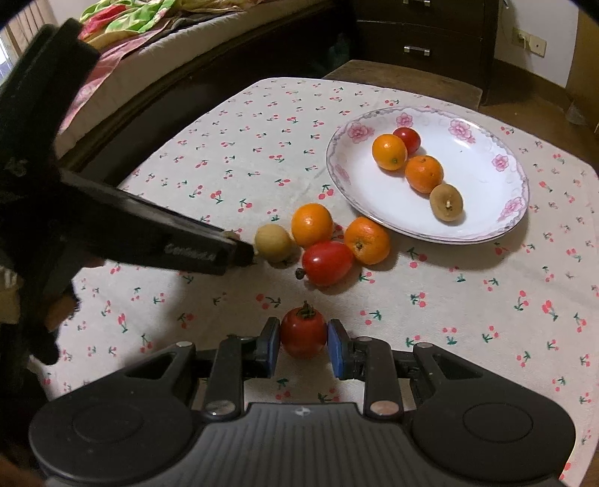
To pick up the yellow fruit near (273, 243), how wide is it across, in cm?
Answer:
2.8 centimeters
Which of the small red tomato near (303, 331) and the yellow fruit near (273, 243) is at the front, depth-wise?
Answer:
the small red tomato
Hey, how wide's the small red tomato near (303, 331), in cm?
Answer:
2.5 centimeters
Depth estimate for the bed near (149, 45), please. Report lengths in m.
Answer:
0.296 meters
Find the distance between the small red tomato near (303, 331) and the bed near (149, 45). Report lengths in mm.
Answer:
479 millimeters
